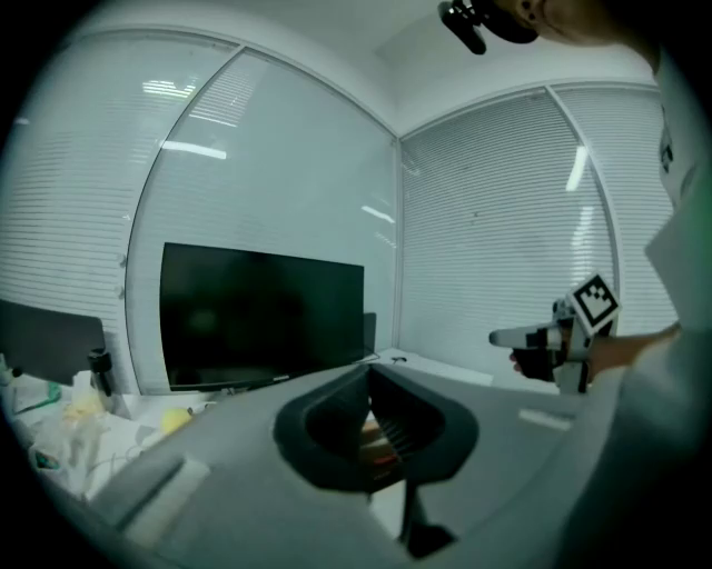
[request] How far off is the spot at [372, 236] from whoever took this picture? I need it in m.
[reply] Roughly 0.881m
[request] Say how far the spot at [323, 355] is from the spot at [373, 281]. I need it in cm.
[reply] Roughly 50.3cm
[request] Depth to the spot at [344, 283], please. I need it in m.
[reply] Roughly 0.555m
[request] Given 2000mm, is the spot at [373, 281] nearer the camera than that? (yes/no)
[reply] Yes
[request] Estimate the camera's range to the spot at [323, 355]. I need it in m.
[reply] Roughly 0.492m
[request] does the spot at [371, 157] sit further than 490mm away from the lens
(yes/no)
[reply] Yes
